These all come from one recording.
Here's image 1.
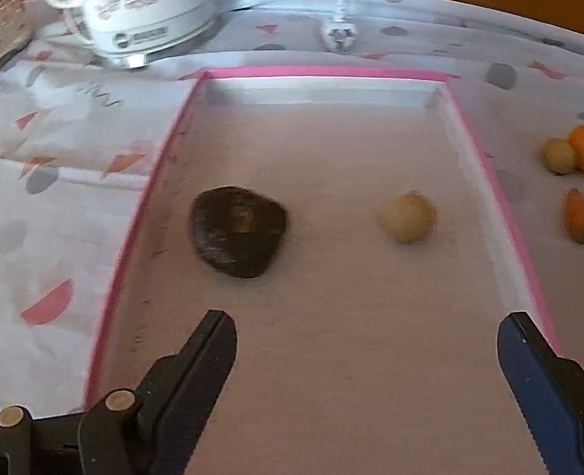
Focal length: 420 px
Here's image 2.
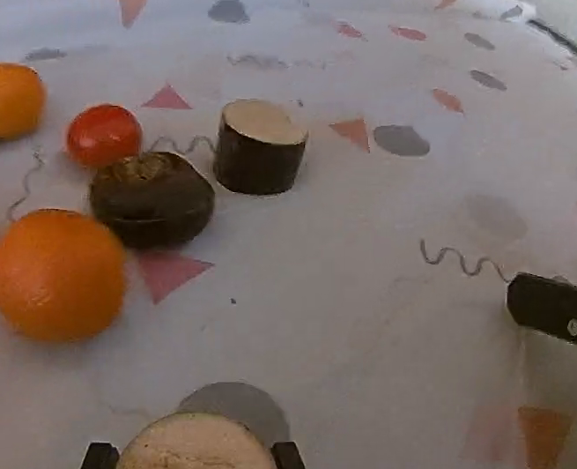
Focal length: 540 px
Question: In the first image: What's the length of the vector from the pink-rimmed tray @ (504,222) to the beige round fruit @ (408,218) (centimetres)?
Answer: about 4.9 cm

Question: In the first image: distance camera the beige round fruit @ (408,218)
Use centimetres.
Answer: about 20.1 cm

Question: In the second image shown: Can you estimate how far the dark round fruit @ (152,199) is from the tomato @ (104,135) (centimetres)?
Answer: about 4.9 cm

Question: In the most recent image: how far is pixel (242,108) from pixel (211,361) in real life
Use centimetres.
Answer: about 10.9 cm

